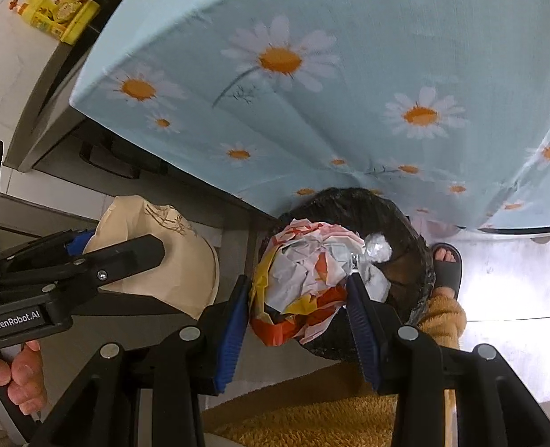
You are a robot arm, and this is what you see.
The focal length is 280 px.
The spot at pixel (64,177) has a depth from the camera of 53.2cm.
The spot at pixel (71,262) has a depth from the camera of 10.4cm.
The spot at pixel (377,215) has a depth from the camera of 38.0cm.
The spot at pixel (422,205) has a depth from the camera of 34.8cm.
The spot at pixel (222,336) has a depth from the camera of 8.1cm.
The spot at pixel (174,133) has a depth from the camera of 23.0cm.
